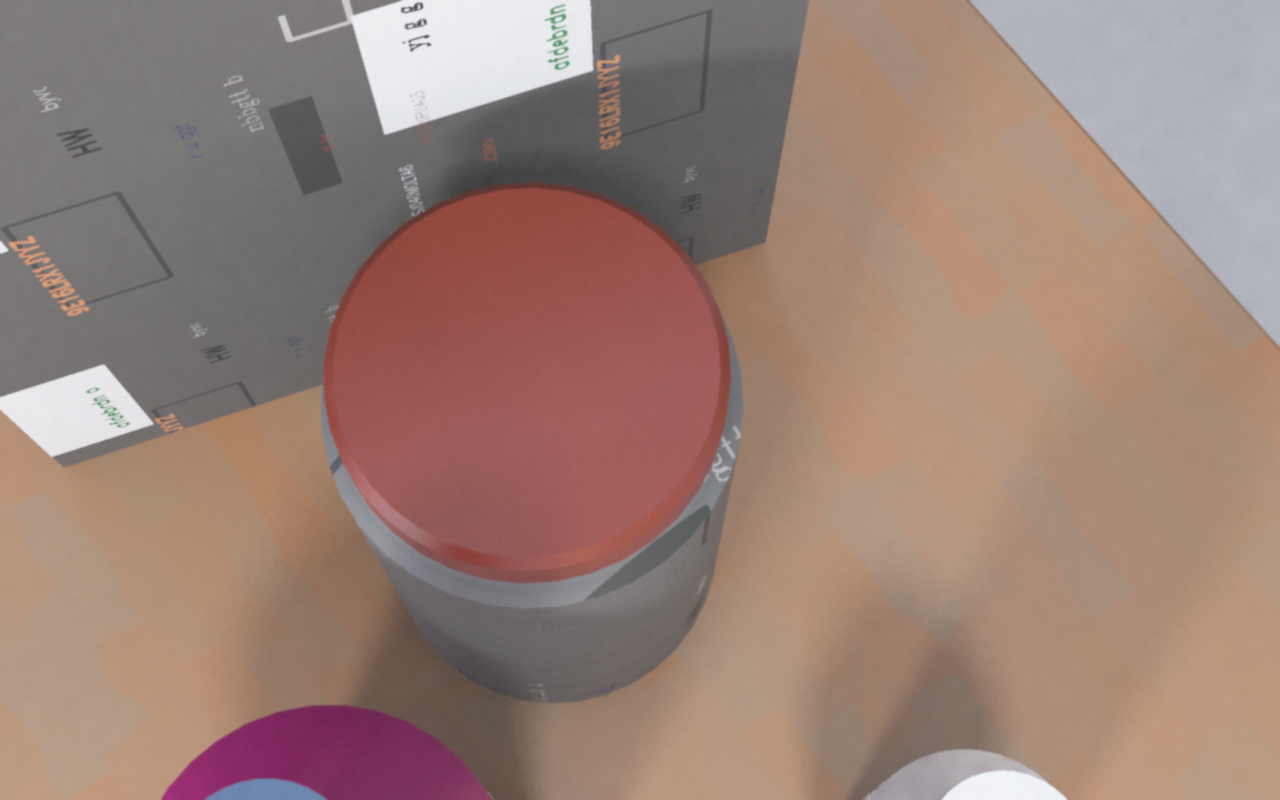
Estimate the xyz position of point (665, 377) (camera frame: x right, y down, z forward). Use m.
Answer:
(0.005, -0.004, 0.350)

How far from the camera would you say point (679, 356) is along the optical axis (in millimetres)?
351

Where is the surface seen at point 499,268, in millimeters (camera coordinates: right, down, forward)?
(-26, -24, 356)

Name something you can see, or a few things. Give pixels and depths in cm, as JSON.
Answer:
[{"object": "jar", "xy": [536, 434], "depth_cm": 34.7}]

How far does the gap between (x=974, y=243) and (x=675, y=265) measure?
0.183 metres

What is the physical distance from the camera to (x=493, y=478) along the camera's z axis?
13.56 inches

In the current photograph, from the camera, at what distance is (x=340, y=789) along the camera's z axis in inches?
12.47

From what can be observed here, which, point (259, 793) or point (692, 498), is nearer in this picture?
point (259, 793)

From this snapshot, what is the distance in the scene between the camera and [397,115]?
0.377m

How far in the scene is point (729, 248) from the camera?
512mm

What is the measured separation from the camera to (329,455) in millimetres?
366

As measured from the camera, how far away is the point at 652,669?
0.476 m

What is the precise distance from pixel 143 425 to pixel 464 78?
0.535ft

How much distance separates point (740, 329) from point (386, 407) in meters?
0.179

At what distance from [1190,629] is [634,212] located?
0.210 meters

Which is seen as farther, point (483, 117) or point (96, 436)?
point (96, 436)

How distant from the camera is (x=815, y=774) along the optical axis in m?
0.477

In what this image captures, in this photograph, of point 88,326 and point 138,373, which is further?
point 138,373
